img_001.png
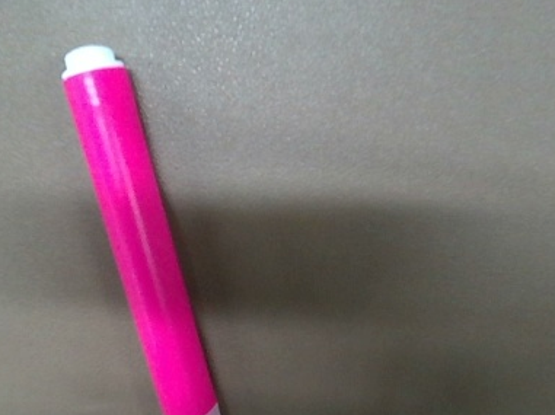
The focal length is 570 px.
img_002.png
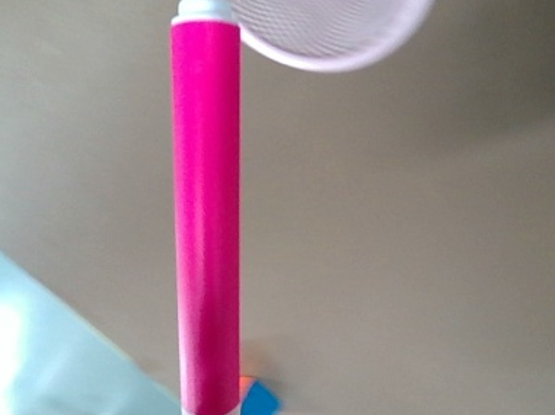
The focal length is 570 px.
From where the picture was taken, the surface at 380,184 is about 376mm away.
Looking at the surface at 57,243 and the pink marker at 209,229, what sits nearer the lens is the pink marker at 209,229.
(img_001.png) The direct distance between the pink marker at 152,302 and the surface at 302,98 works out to 64mm.
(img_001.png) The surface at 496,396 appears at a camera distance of 157mm.
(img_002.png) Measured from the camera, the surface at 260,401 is 671mm away.
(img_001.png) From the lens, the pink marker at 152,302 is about 141mm away.
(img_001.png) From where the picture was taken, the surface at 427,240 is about 151mm away.
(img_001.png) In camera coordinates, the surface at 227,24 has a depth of 142mm.
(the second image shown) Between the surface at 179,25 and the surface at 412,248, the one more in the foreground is the surface at 179,25.
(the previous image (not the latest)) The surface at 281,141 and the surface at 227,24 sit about 31mm from each other.
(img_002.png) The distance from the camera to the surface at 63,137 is 479mm.
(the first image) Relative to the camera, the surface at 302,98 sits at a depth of 144mm.
